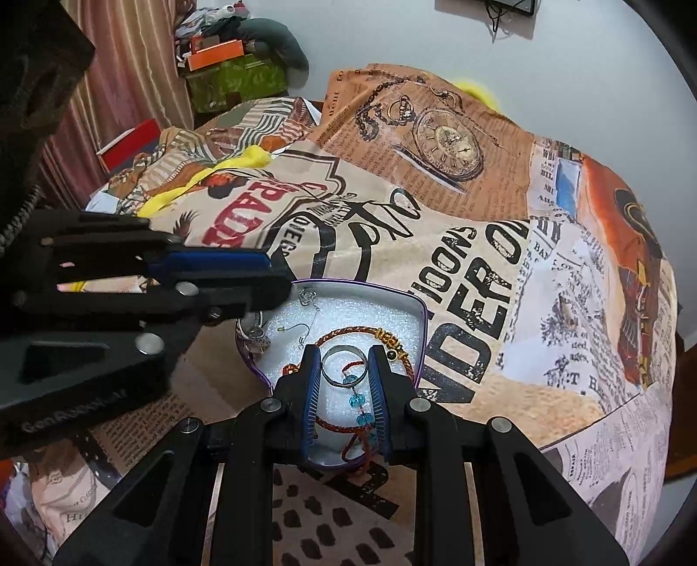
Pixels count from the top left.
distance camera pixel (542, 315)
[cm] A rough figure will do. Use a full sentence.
The camera is separated from pixel (542, 315) by 16 centimeters.
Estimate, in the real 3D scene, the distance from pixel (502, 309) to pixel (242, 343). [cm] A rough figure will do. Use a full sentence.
Pixel (502, 309) and pixel (242, 343) are 17 centimeters apart.
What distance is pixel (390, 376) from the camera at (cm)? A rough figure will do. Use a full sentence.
Pixel (390, 376) is at a depth of 9 centimeters.
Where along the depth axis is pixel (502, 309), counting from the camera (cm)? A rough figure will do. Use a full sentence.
Pixel (502, 309) has a depth from the camera of 16 centimeters.
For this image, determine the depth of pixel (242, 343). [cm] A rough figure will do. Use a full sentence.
The depth of pixel (242, 343) is 13 centimeters.
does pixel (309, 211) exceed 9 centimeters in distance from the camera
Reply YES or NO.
YES
